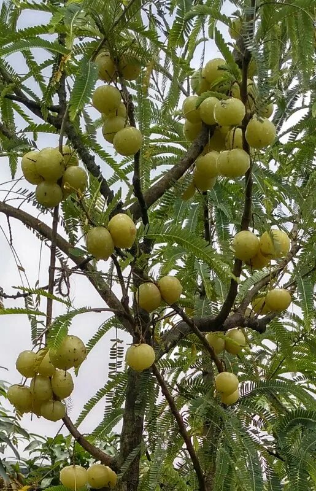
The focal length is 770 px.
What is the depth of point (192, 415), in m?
1.034
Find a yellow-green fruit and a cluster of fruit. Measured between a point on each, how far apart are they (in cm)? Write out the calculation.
Yellow-green fruit: pixel (122, 231), depth ≈ 80.9 cm
Cluster of fruit: pixel (47, 378), depth ≈ 87.7 cm
Gap in the image plane ≈ 18.8 cm
Depth gap = 87.7 - 80.9 = 6.8 cm
Distance = sqrt(gap in the image plane^2 + depth gap^2) = sqrt(18.8^2 + 6.8^2) = 20.0 cm
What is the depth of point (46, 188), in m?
0.848
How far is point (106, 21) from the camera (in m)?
0.819
